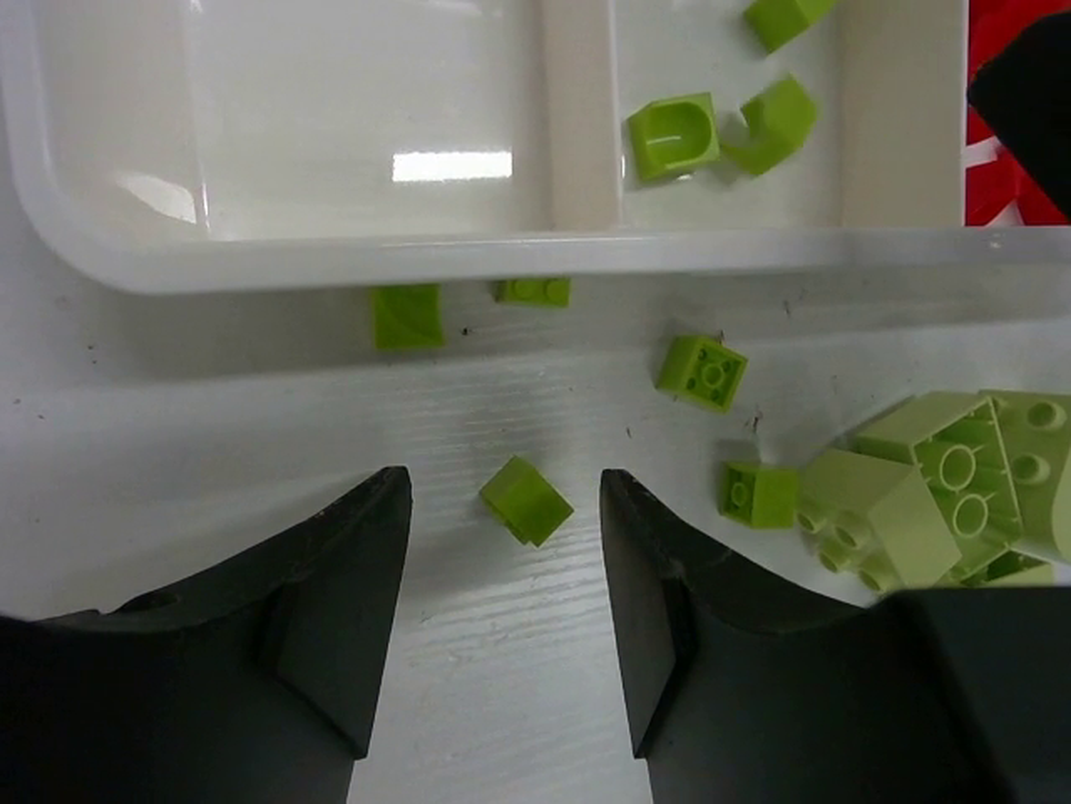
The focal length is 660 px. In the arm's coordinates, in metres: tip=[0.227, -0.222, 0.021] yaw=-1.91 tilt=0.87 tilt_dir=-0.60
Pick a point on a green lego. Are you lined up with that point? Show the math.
Green lego: at (519, 494)
Going straight down, the gripper lands at: (509, 479)
Offset right in the image: about 0.002 m
Offset up in the image: about -0.003 m
Image right, in the arm's axes = (cos(yaw), sin(yaw)) = (cos(-1.91), sin(-1.91)) = (-0.333, -0.943)
Image up, in the arm's axes = (-sin(yaw), cos(yaw)) = (0.943, -0.333)
Move = offset right * image right + offset up * image up = 0.002 * (-0.333, -0.943) + (-0.003) * (0.943, -0.333) = (-0.003, -0.001) m
New position = tip + move = (0.227, -0.222) + (-0.003, -0.001) = (0.224, -0.223) m
Length of the move = sqrt((-0.003)^2 + (-0.001)^2) = 0.003 m
Lined up (within 0.02 m)? 0.003 < 0.02, so yes
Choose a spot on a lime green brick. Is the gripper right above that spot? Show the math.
Lime green brick: at (760, 494)
Going straight down, the gripper lands at: (509, 479)
Offset right in the image: about 0.068 m
Offset up in the image: about -0.008 m
Image right, in the arm's axes = (cos(yaw), sin(yaw)) = (cos(-1.91), sin(-1.91)) = (-0.333, -0.943)
Image up, in the arm's axes = (-sin(yaw), cos(yaw)) = (0.943, -0.333)
Move = offset right * image right + offset up * image up = 0.068 * (-0.333, -0.943) + (-0.008) * (0.943, -0.333) = (-0.030, -0.061) m
New position = tip + move = (0.227, -0.222) + (-0.030, -0.061) = (0.197, -0.283) m
Length of the move = sqrt((-0.030)^2 + (-0.061)^2) = 0.068 m
Lined up (within 0.02 m)? 0.068 >= 0.02, so no
